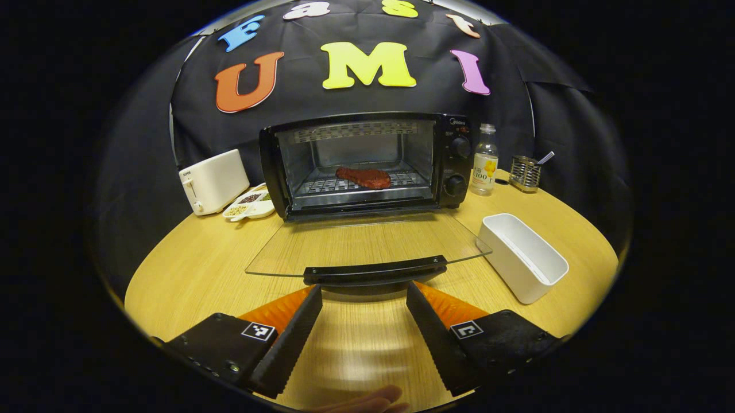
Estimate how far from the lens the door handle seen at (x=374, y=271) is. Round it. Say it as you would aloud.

fifteen centimetres

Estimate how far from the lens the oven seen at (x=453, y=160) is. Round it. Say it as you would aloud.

twenty-five centimetres

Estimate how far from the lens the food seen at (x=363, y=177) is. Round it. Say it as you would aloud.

thirty-one centimetres

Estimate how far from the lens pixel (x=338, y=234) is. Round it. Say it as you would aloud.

twenty-eight centimetres

